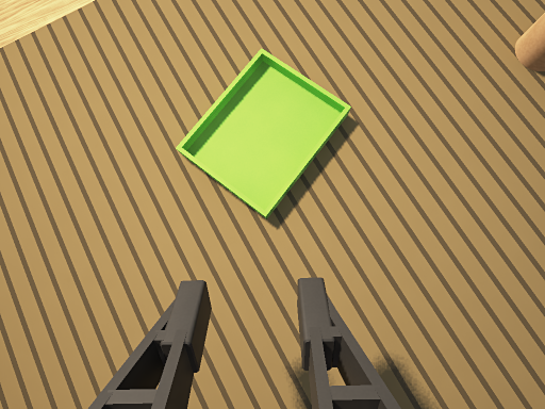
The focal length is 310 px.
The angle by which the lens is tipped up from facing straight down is 12°.
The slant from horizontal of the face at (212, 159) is 0°.
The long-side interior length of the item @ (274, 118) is 0.081 m.
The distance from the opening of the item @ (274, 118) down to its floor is 0.008 m.
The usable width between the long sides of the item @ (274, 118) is 0.066 m.
